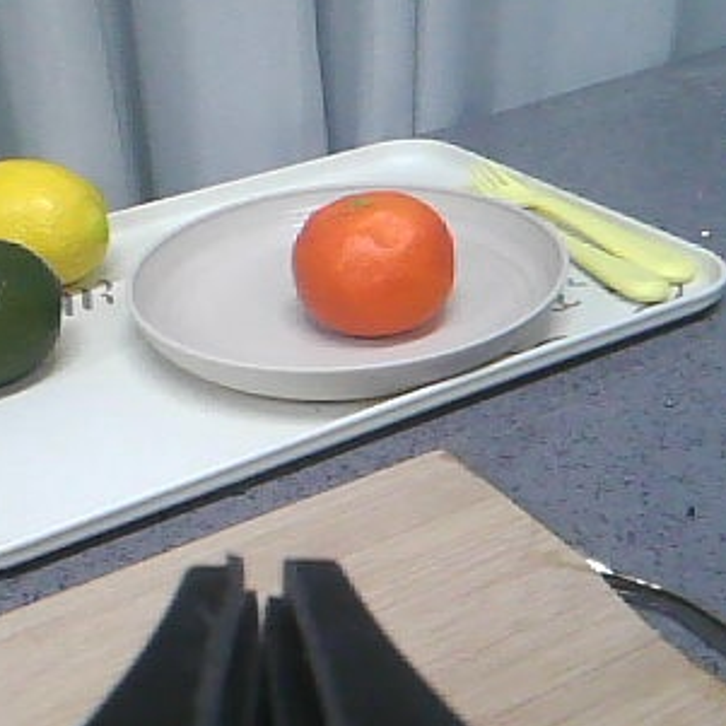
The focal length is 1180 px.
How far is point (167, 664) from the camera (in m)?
0.097
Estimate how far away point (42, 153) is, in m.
0.675
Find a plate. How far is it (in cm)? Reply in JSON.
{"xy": [213, 295], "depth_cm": 58.5}
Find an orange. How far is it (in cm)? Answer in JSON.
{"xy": [372, 259], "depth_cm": 48.7}
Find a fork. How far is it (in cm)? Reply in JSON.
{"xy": [625, 259], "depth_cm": 55.8}
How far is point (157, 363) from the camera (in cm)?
52.7
